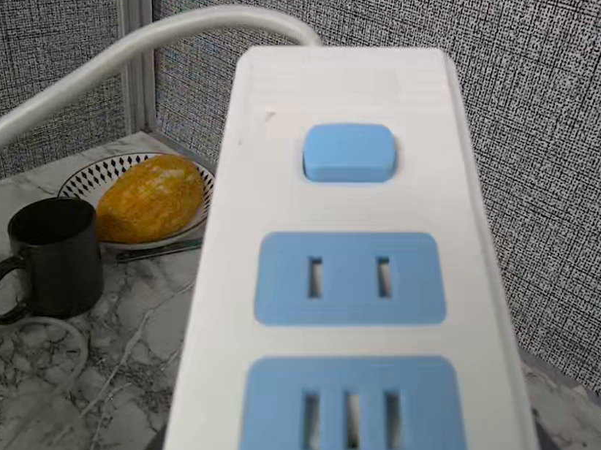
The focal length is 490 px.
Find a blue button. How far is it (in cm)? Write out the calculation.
Pixel: (349, 153)
Opposite edges: (303, 153), (395, 153)
Size in the image = 395 - 303 = 92 px
Actual size ≈ 2.1 cm
Depth = focal length * actual size / size in the image = 490 * 2.1 / 92 = 11.2 cm
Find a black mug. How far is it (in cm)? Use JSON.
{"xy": [56, 259], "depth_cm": 51.6}
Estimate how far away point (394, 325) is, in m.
0.092
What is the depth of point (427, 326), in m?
0.092
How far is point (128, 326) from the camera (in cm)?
55.7
